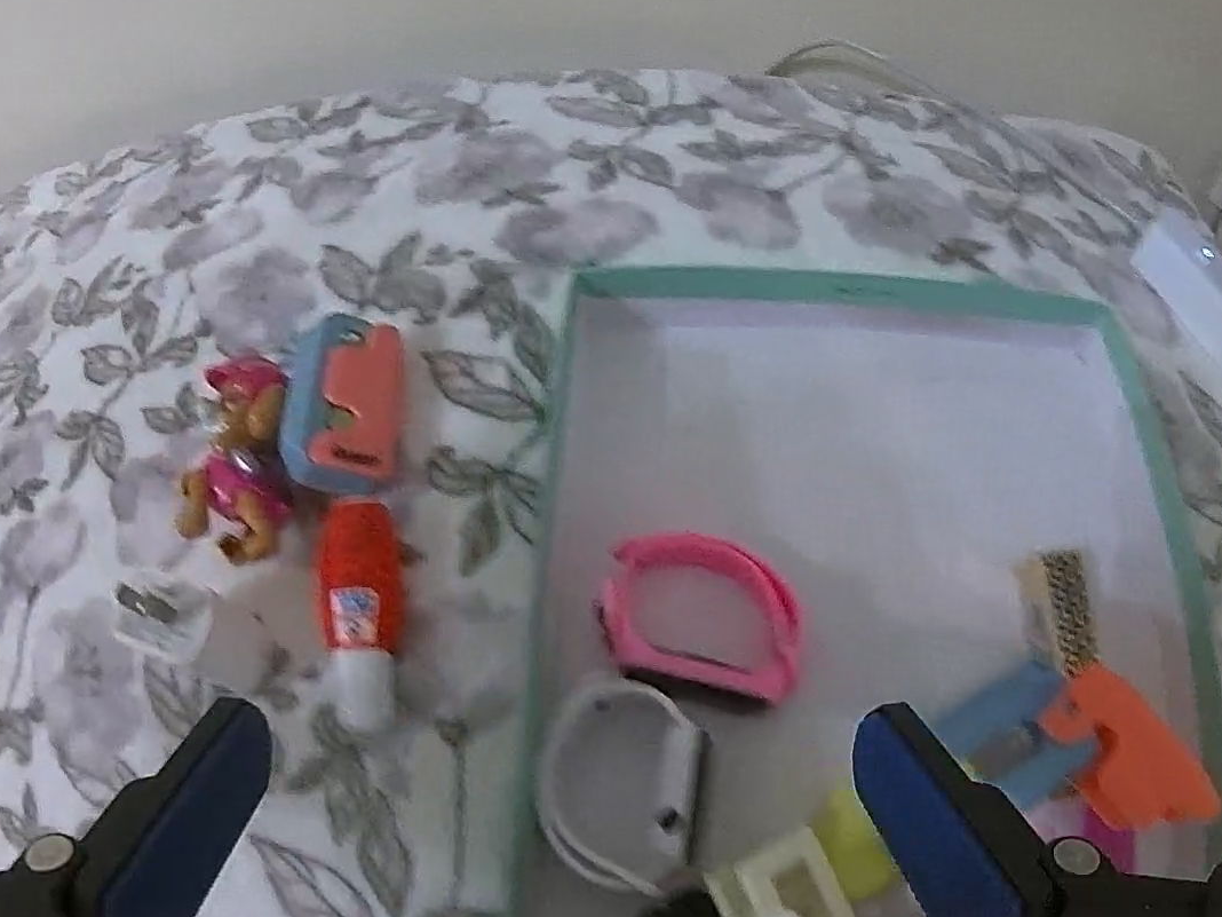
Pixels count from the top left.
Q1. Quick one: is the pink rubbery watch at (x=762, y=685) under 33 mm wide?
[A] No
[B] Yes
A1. [A]

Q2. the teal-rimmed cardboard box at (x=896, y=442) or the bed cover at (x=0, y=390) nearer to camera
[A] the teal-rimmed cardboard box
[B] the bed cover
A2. [A]

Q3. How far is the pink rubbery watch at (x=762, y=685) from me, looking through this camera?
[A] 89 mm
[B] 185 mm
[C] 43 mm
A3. [B]

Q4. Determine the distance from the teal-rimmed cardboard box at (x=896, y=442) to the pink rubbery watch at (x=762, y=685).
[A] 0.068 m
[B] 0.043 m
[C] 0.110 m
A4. [C]

